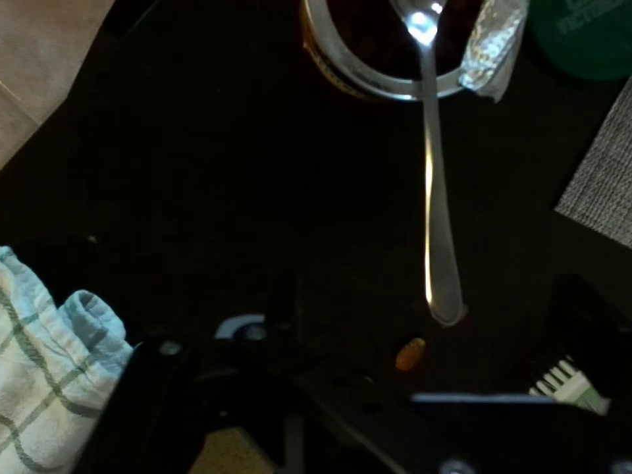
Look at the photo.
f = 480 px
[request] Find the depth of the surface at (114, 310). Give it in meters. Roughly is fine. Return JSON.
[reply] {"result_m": 0.27}
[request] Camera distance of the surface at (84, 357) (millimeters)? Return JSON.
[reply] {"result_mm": 227}
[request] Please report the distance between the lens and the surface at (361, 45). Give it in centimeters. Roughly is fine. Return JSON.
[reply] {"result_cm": 21}
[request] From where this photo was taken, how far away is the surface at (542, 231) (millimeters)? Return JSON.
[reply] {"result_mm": 276}
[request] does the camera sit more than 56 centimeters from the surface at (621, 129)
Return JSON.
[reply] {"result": false}
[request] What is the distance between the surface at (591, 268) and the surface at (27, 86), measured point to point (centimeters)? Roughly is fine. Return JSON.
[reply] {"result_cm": 103}
